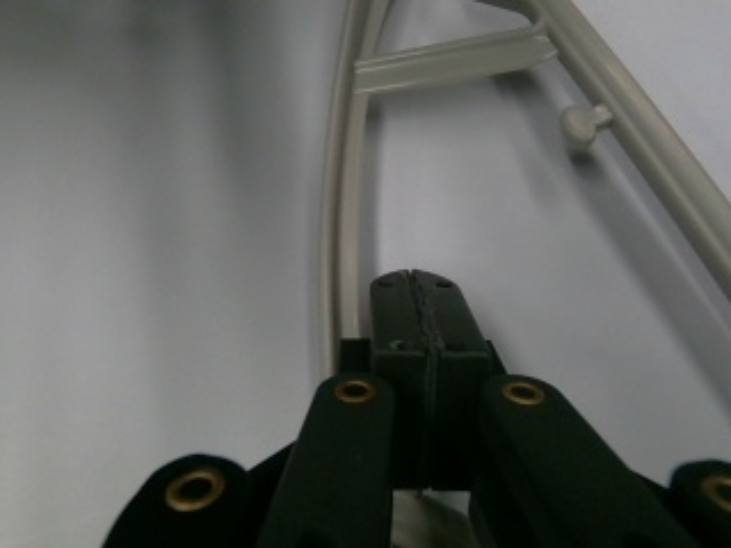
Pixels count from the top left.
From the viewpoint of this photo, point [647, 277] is 11.8 cm away.
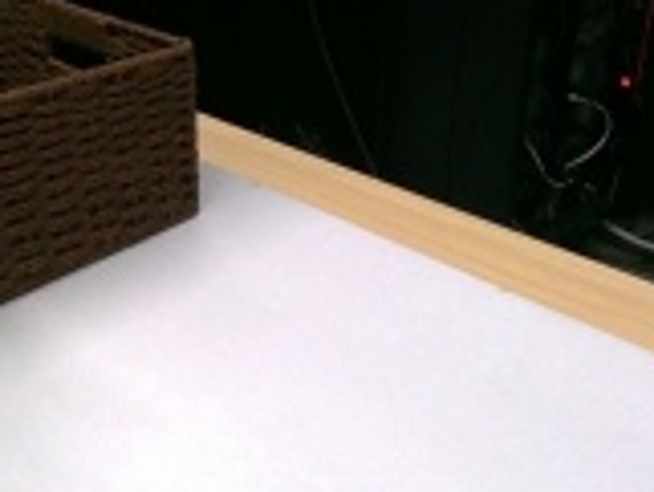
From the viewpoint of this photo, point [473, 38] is 152.7 cm away.
